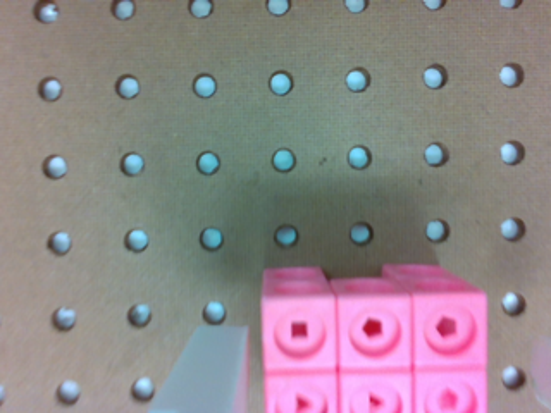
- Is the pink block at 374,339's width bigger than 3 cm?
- no
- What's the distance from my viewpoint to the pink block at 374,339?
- around 14.0 cm
